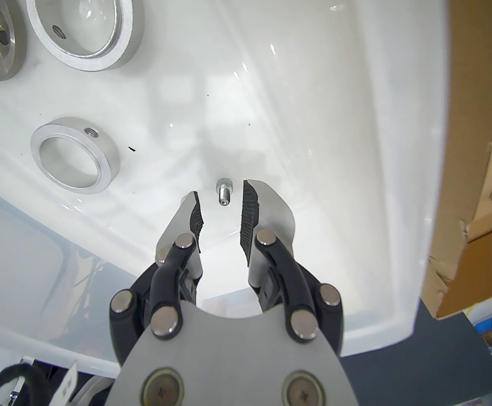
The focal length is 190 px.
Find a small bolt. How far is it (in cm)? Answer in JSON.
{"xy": [221, 191], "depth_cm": 13.4}
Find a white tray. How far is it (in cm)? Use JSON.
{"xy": [326, 115], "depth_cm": 11.2}
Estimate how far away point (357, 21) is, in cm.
8.3
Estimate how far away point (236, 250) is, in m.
0.20
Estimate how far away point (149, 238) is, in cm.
18.0
